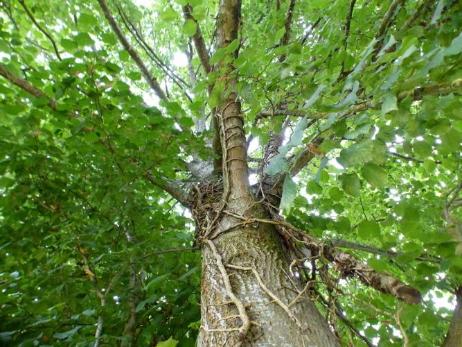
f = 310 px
[request] In the actual world, the aerial root near (x=231, y=296) is how far from the branch near (x=343, y=260) in meters? Use a full sentence.
[reply] From the aerial root near (x=231, y=296) to the branch near (x=343, y=260) it is 0.53 m.
[request] In the actual world, point (x=22, y=184) is how far from point (x=285, y=232) in meters? Use a full sentence.
[reply] From point (x=22, y=184) to point (x=285, y=232) it is 1.58 m.
[request] In the actual world, point (x=55, y=296) is how far from point (x=372, y=274) in meters? Use a full sentence.
[reply] From point (x=55, y=296) to point (x=372, y=274) it is 1.51 m.
[request] Distance of the branch near (x=343, y=260) from the lens in meters? Use a full sentence.
[reply] Looking through the camera, the branch near (x=343, y=260) is about 1.38 m away.
[request] the depth at the aerial root near (x=231, y=296) in meters? Use a full sentence.
[reply] The aerial root near (x=231, y=296) sits 1.26 m from the camera.
[request] Please identify which of point (x=22, y=184) and point (x=55, y=296) is nearest the camera. Use a full sentence.
[reply] Comparing point (x=22, y=184) with point (x=55, y=296), the nearer to the camera is point (x=55, y=296).
[request] Depth to point (x=372, y=274), please. [meters] Use a full sentence.
[reply] The depth of point (x=372, y=274) is 1.26 m.
